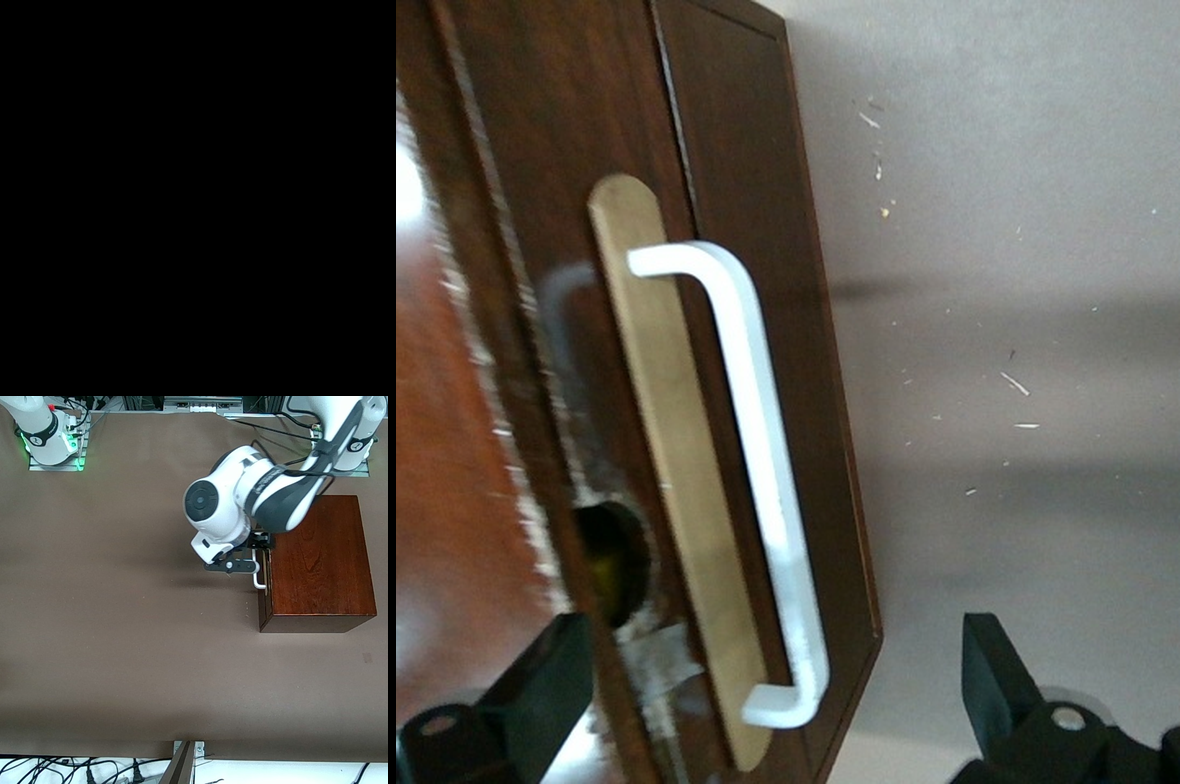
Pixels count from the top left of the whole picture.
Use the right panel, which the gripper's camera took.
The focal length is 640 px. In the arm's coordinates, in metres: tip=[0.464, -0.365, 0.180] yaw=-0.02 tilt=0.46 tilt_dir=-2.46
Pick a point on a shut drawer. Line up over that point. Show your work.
Shut drawer: pixel (731, 196)
Spot straight below the gripper: (925, 389)
Offset right in the picture ≈ -0.060 m
Offset up in the picture ≈ 0.102 m
Picture right, in the arm's axes = (cos(yaw), sin(yaw)) = (cos(-0.02), sin(-0.02)) = (1.000, -0.020)
Picture up, in the arm's axes = (-sin(yaw), cos(yaw)) = (0.020, 1.000)
Move = offset right × picture right + offset up × picture up = -0.060 × (1.000, -0.020) + 0.102 × (0.020, 1.000) = (-0.058, 0.103) m
New position = tip + move = (0.464, -0.365) + (-0.058, 0.103) = (0.406, -0.262) m
Length of the move = √((-0.058)² + 0.103²) = 0.118 m
Lined up before the move (within 0.02 m)? 0.118 ≥ 0.02, so no
